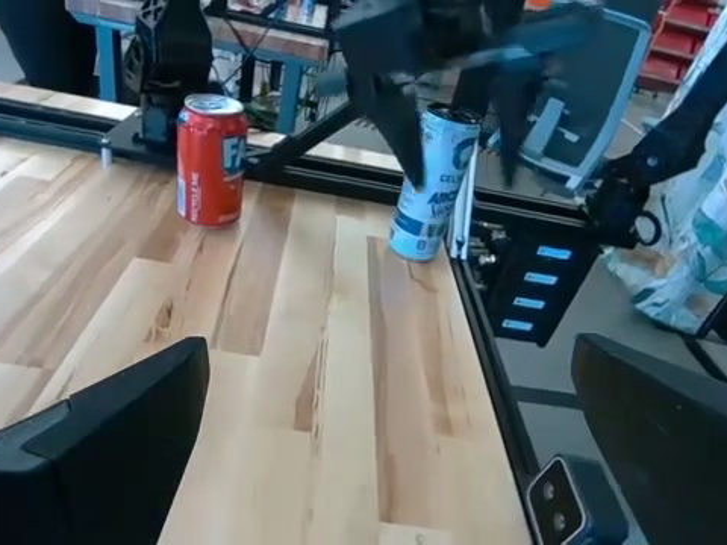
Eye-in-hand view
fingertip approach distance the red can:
375 mm
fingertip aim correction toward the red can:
134 mm left; 36 mm up
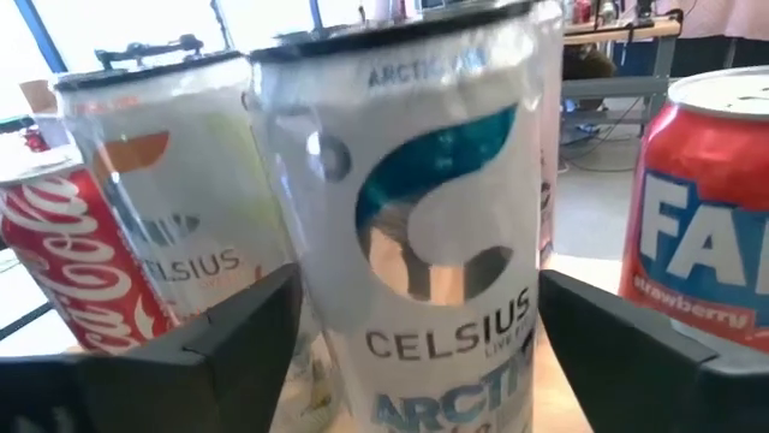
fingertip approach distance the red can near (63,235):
43 mm
